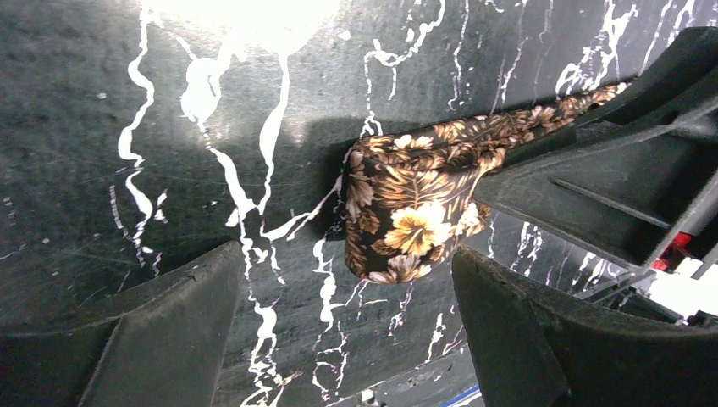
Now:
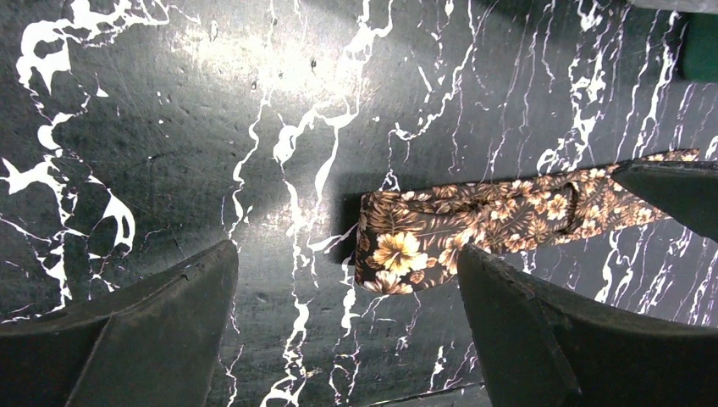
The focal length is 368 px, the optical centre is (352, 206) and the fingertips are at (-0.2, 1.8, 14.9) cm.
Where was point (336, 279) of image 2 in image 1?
[308, 269]
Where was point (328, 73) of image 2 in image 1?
out of view
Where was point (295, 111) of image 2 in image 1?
[209, 31]
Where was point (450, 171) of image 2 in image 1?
[451, 106]
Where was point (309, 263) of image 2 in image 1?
[268, 256]
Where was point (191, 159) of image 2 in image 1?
[31, 134]
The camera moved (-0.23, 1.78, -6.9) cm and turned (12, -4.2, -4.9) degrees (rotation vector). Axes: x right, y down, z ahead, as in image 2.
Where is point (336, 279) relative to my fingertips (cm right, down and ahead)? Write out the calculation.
Match in image 1: (308, 269)
Lens distortion: small
With the camera's turn undone = (308, 269) rotated by (-12, 4.2, 4.9) degrees = (325, 349)
Shift in y = 349 - 279 = 70 px
Pixels from centre = 349 - 206 = 143 px
Depth = (focal length * move down - pixels from centre * move ahead) / shift = (368 * 1.78 - 143 * (-6.9)) / 70 = (655.04 - (-986.7)) / 70 = 1641.74 / 70 = 23.5 cm
Right of the camera = (x - centre x) * depth / focal length = (336 - 352) * 23.5 / 368 = -1.0 cm
Down from the camera = (y - centre y) * depth / focal length = (279 - 206) * 23.5 / 368 = 4.7 cm
Offset = (right, down, depth) - fingertips = (-1.0, 4.7, 23.5) - (-0.2, 1.8, 14.9) = (-0.8, 2.9, 8.6) cm
Would closing now pinch that exact spot? no
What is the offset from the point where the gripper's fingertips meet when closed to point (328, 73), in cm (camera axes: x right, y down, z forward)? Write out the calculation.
Match in image 1: out of view, so can't triangulate
Estimated depth: about 19.9 cm
Right of the camera = (x - centre x) * depth / focal length = (328 - 352) * 19.9 / 368 = -1.3 cm
Down from the camera = (y - centre y) * depth / focal length = (73 - 206) * 19.9 / 368 = -7.2 cm
Offset = (right, down, depth) - fingertips = (-1.3, -7.2, 19.9) - (-0.2, 1.8, 14.9) = (-1.1, -9.0, 5.0) cm
Would closing now pinch that exact spot? no
